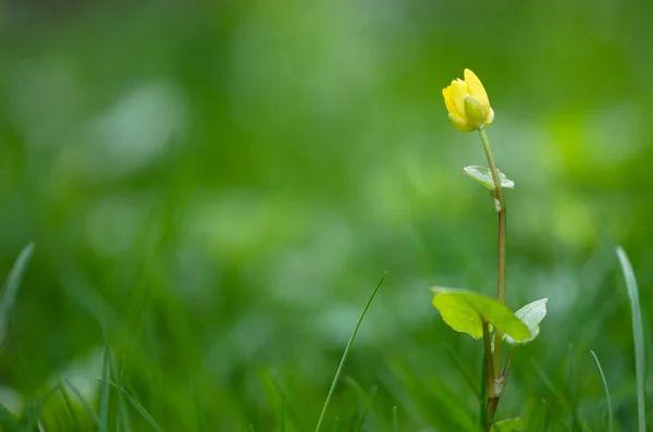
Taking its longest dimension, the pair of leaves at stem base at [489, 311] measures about 2.6 centimeters.
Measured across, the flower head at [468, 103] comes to 1.3 centimeters.
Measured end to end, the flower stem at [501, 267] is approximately 7.1 centimeters.
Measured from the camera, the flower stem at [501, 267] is 27.0 centimeters away.
